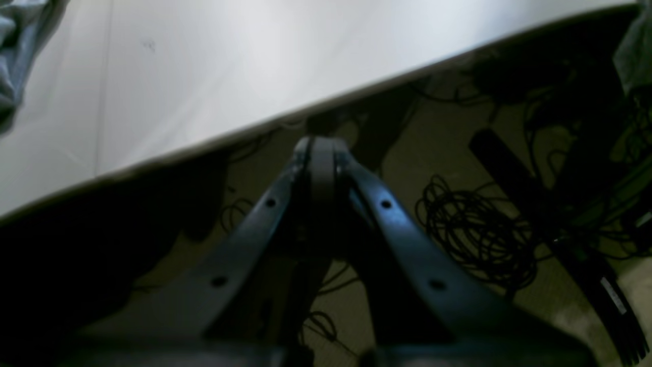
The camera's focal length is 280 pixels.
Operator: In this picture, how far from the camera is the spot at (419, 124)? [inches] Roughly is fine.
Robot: 40
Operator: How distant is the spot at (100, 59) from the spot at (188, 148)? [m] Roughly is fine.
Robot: 0.14
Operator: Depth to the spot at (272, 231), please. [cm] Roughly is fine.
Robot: 7
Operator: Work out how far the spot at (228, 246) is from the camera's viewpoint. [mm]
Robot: 66
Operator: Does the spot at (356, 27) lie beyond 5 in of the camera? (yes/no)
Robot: yes
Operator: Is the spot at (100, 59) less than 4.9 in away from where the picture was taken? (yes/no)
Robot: no
